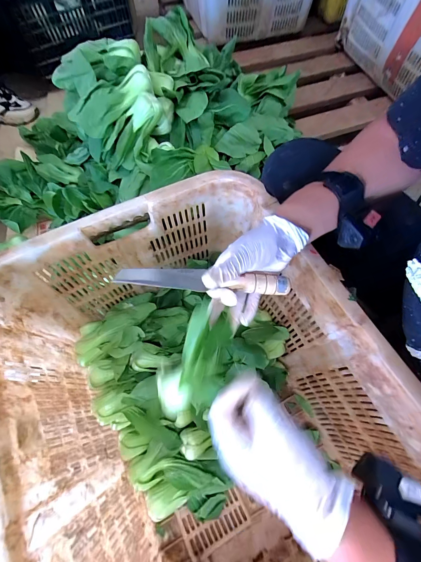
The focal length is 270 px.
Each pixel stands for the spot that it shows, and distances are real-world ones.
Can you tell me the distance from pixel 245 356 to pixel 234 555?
38.5 cm

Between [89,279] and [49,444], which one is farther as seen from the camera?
[89,279]

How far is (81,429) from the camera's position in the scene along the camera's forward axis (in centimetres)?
46.9

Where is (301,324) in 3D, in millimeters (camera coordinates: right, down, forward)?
(170, 81, 497)

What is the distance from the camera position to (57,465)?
0.365 m

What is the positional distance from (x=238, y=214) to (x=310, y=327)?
0.239 m

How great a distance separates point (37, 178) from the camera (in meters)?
0.734

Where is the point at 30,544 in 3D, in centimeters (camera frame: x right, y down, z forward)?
(-18.6, 27.3, 27.6)

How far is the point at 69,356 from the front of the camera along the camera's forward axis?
0.518m

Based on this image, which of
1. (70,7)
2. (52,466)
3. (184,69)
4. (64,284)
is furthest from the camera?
(70,7)

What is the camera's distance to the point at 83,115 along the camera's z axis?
50.3cm

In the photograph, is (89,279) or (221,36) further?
(221,36)

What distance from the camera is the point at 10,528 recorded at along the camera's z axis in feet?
0.857

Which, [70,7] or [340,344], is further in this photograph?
[70,7]

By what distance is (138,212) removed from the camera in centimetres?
42.3

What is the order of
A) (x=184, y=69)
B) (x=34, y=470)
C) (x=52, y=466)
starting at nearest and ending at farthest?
(x=34, y=470) → (x=52, y=466) → (x=184, y=69)

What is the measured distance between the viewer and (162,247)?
1.737ft

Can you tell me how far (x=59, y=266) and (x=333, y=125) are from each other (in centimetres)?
87.8

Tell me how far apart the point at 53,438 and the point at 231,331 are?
0.305 meters

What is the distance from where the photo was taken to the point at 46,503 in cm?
31.7

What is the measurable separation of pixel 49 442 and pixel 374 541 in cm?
39.1

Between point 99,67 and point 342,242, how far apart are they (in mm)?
593

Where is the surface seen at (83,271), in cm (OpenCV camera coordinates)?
(-22.7, -1.7, 47.6)
